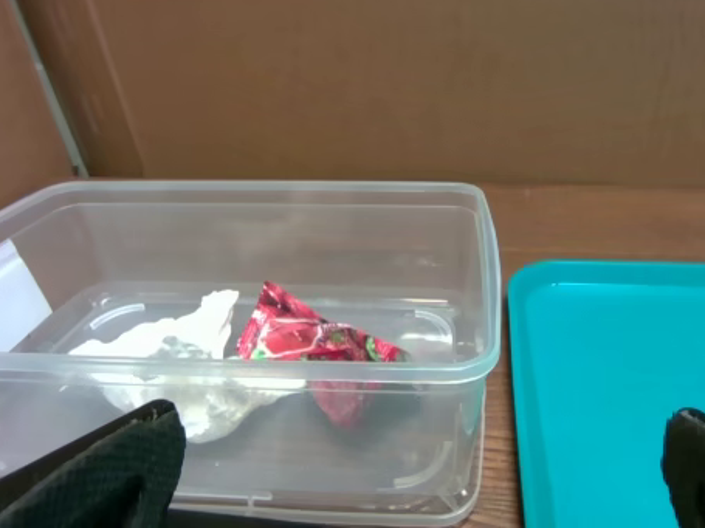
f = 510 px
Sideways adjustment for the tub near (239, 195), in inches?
It comes to 5.2 in left.
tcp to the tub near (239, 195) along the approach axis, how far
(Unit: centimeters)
Around 26.9 cm to go.
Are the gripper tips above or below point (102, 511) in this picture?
In the picture, the gripper tips are above point (102, 511).
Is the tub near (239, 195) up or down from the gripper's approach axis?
You'd move down.
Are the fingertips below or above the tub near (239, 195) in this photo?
In the photo, the fingertips are below the tub near (239, 195).
